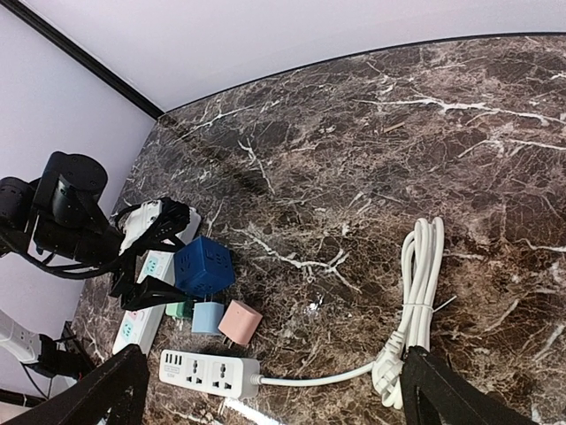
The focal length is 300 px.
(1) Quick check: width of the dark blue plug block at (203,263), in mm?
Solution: 85 millimetres
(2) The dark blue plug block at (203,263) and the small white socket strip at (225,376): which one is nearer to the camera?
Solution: the small white socket strip
